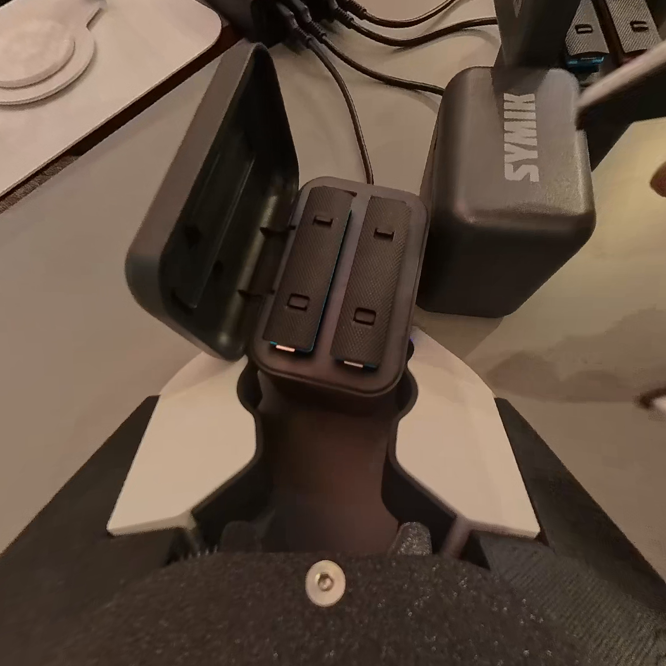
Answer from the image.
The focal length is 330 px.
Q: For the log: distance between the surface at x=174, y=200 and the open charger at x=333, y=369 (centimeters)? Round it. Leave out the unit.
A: 6
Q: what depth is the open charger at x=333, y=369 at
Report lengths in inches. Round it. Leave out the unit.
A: 4
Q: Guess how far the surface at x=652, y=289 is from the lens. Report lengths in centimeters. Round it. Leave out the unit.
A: 15
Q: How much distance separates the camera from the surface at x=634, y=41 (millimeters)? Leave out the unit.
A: 134
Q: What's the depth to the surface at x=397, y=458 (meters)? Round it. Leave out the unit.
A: 0.07
